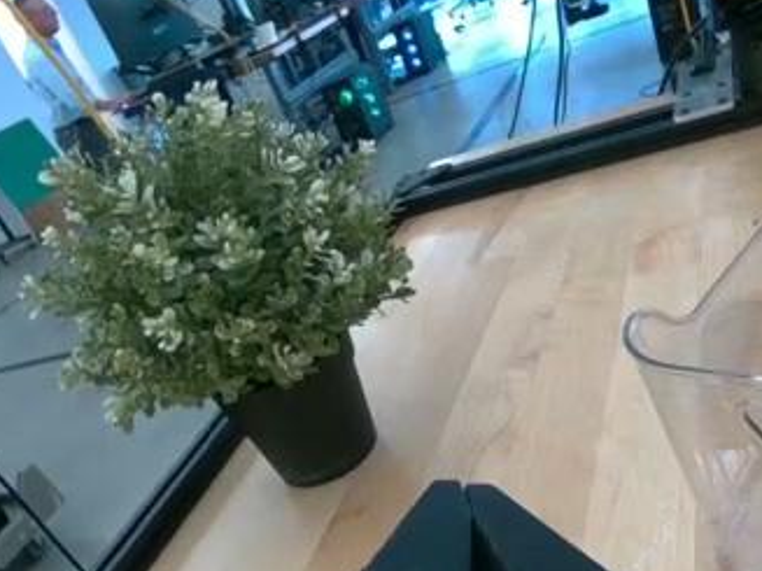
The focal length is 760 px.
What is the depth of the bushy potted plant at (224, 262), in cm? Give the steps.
Physical size ~ 14.3 cm
Opposite edges: (177, 404), (273, 116)
Apparent size = sqrt((273 - 177)**2 + (404 - 116)**2) = 304 px
Distance = focal length * physical size / apparent size = 760 * 14.3 / 304 = 35.8 cm
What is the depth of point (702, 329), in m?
0.29
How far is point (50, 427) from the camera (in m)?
3.20
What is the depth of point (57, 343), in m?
4.05
